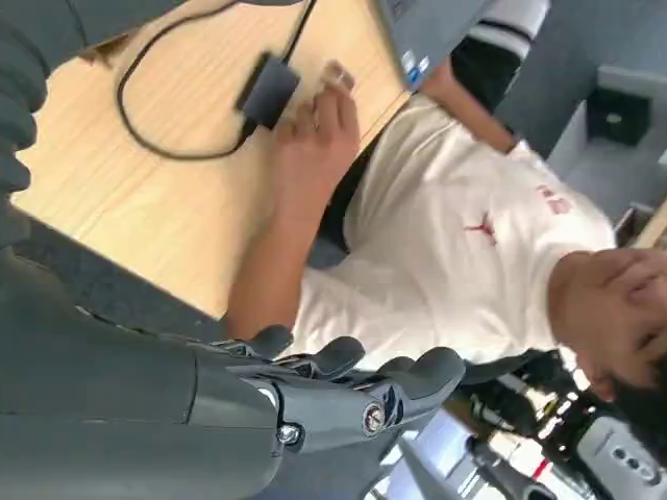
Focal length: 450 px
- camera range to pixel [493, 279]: 64.8 cm
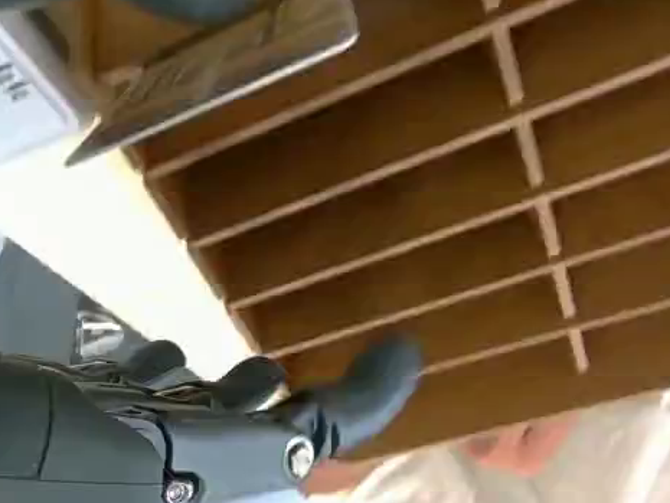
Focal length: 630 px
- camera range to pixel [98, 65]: 15.2 cm
